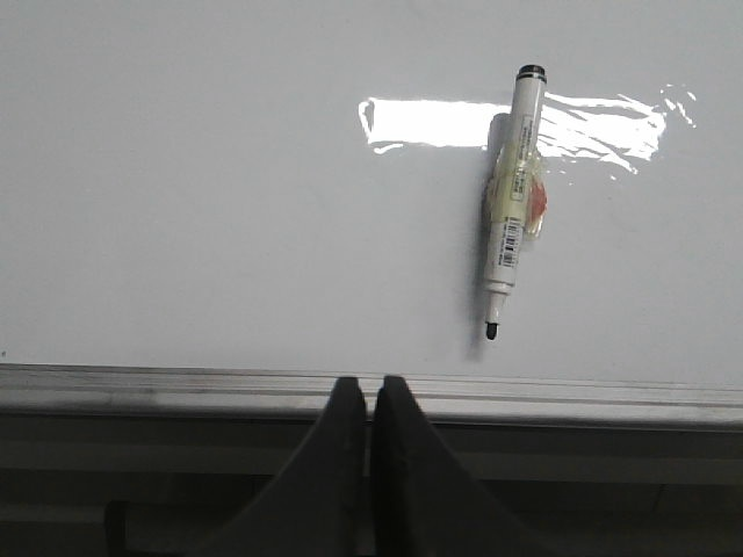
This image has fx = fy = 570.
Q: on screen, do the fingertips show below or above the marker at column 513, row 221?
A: below
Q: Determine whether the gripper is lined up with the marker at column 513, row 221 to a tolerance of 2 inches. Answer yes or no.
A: no
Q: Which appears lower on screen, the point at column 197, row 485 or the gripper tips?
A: the point at column 197, row 485
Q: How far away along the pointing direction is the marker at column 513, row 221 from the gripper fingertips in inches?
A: 6.4 inches
